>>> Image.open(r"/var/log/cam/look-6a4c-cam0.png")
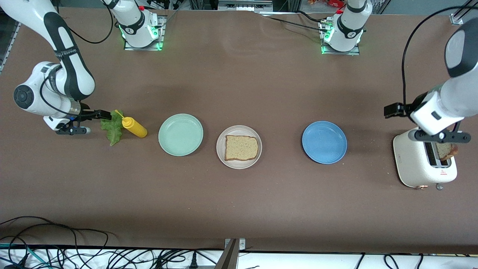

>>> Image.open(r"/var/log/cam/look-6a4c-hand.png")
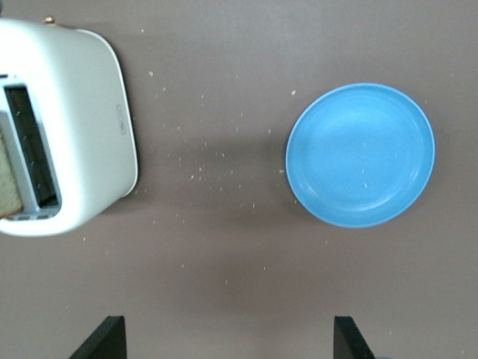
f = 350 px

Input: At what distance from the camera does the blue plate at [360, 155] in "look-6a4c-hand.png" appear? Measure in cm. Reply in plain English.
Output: Depth: 48.8 centimetres.
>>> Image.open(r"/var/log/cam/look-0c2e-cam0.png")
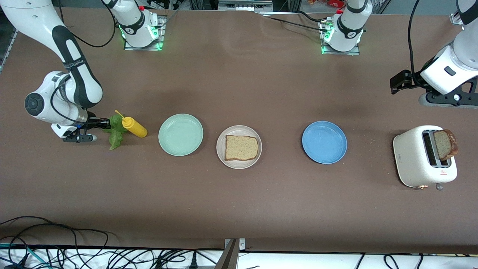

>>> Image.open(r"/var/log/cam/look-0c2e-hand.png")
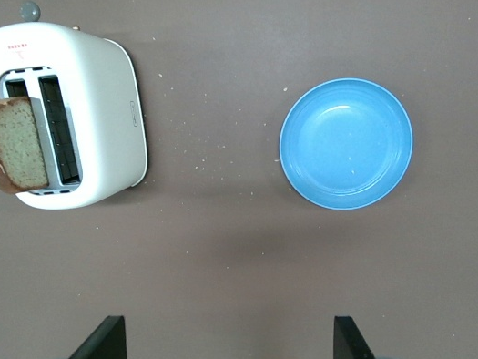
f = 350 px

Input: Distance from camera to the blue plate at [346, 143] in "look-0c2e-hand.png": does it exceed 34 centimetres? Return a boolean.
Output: True
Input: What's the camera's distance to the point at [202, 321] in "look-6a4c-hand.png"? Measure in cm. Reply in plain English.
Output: It's 60.4 centimetres away.
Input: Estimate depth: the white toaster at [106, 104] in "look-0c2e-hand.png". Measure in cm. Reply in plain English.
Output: Around 45.8 centimetres.
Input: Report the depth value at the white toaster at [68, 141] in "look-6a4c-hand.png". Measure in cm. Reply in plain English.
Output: That's 36.6 centimetres.
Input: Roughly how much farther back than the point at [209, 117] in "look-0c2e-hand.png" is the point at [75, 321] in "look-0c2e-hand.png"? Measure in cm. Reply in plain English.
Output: By about 11.1 centimetres.
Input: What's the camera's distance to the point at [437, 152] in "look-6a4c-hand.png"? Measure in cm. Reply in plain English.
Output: It's roughly 48.1 centimetres from the lens.
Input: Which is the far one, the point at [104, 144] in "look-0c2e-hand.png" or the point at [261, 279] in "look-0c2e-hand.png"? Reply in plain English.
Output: That would be the point at [261, 279] in "look-0c2e-hand.png".
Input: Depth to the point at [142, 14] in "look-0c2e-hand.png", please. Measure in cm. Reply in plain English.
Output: Somewhere near 54.8 centimetres.
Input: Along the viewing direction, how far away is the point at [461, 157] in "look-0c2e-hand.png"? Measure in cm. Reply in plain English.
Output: I'd estimate 53.2 centimetres.
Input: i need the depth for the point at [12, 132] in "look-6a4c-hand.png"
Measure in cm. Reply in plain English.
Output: 36.9 centimetres or so.
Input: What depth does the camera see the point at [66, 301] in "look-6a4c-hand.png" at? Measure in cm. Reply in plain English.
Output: The depth is 62.0 centimetres.
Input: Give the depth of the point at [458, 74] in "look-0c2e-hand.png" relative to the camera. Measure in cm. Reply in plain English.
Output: I'd say 50.9 centimetres.
